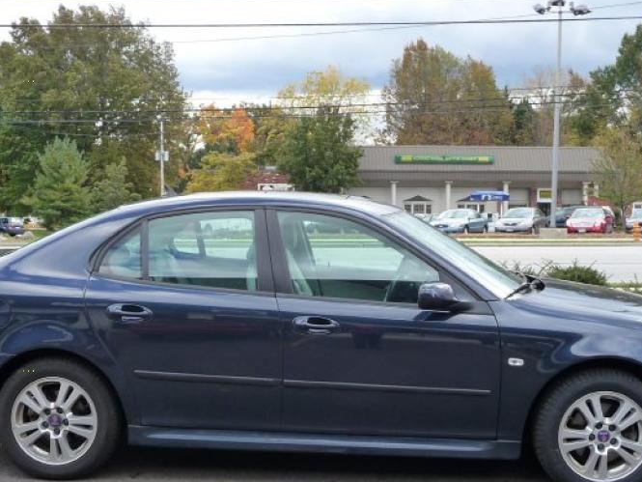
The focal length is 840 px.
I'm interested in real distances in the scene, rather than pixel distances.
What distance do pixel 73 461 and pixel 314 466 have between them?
1.41 metres

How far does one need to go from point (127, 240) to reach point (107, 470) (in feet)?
4.56

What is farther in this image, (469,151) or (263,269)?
(469,151)

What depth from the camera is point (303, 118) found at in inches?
2154

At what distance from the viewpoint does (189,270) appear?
191 inches

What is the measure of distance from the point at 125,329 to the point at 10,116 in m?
57.2

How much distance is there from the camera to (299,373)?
462cm

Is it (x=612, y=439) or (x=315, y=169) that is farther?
(x=315, y=169)

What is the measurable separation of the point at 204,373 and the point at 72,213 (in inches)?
1455

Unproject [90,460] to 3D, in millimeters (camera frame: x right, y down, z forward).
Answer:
(-1317, 1251, 4774)

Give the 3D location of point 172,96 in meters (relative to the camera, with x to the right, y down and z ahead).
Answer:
(-11.27, -10.97, 63.94)

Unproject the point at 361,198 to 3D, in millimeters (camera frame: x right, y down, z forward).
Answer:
(260, -271, 5381)

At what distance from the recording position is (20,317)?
15.8 ft

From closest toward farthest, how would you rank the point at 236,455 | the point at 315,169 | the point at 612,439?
the point at 612,439 → the point at 236,455 → the point at 315,169

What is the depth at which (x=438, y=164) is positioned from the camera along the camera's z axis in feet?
199

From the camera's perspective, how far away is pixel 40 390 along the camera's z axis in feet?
15.7

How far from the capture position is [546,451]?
4.53m

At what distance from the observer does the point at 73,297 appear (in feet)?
15.7

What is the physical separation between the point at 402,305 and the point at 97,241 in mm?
1827

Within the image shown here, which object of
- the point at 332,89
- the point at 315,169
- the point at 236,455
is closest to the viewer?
the point at 236,455

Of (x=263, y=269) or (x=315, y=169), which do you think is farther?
(x=315, y=169)

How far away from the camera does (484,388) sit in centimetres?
454

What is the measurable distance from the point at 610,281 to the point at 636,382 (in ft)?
36.6
